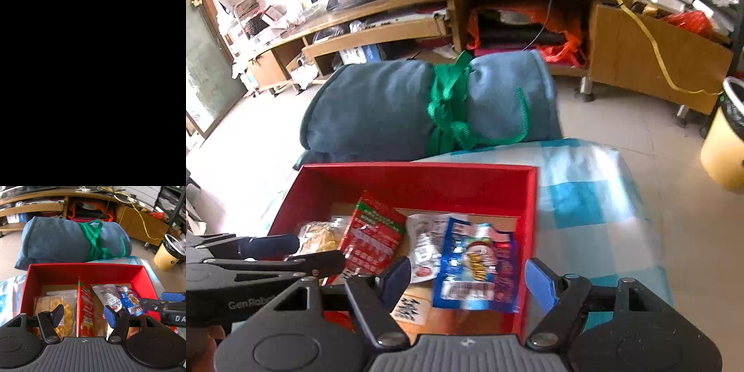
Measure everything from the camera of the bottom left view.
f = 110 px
At what distance from the camera does the red-and-green carton at (85,306) appear? Answer in a sentence. -> That's 20.4 centimetres.
Depth of the red box at (56,272) from the viewer? Tell me briefly. -> Roughly 23.0 centimetres.
Give me the depth of the low wooden cabinet at (142,224). Answer in a sentence. -> The depth is 66.9 centimetres.
Tell me the distance from the camera to the spot at pixel (144,332). Tell me briefly. -> About 6.2 centimetres.
closer to camera: the spot at pixel (6,268) or the spot at pixel (129,305)? Answer in a sentence. -> That would be the spot at pixel (129,305).
